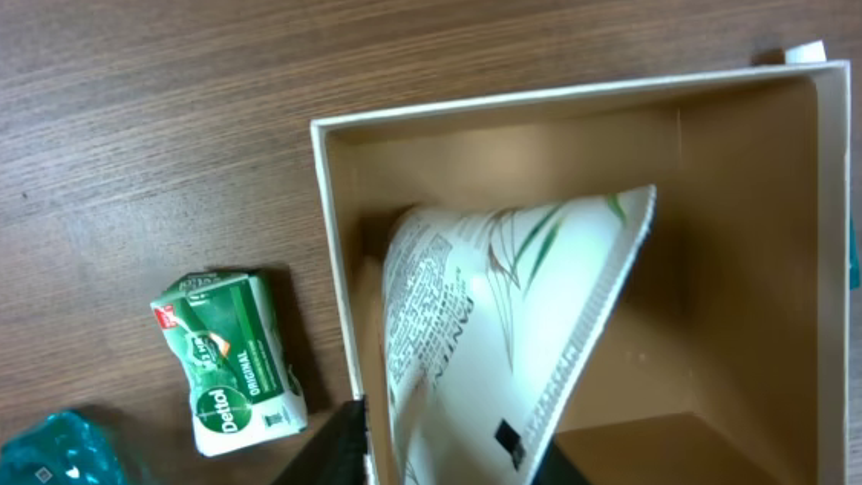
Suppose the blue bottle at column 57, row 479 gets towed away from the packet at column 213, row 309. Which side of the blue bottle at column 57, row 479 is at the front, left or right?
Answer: Left.
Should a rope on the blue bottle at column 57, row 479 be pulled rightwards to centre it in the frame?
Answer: Yes.
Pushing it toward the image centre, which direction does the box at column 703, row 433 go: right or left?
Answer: Left.
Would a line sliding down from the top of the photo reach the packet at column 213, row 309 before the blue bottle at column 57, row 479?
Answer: Yes.
